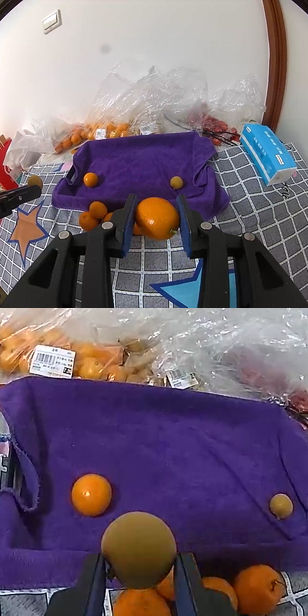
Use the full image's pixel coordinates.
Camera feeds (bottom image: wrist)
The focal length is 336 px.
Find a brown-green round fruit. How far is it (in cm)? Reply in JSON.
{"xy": [139, 550], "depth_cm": 11.2}
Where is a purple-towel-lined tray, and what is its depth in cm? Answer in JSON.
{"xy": [172, 449], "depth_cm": 35.8}
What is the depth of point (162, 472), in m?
0.334
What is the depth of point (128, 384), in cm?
36.0
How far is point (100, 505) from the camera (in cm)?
26.8
